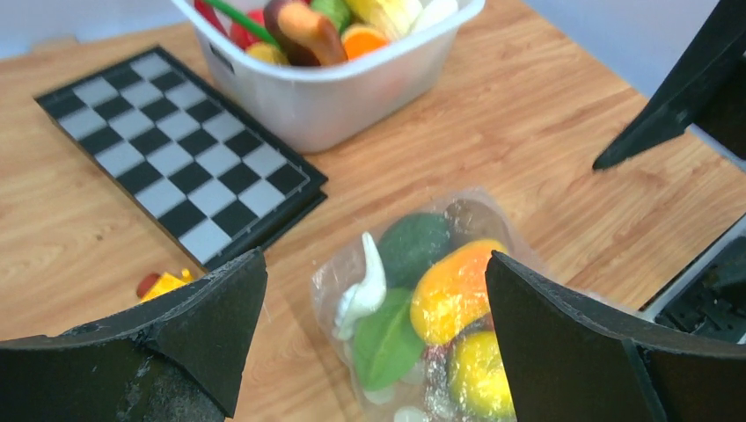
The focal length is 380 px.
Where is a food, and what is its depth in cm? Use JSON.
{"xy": [449, 299], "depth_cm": 32.1}
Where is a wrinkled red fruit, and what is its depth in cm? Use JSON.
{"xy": [239, 32], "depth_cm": 48.8}
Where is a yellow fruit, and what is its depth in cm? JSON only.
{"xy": [478, 378], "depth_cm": 31.3}
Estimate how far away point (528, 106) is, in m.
0.600
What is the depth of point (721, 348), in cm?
6.3
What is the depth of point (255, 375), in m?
0.344
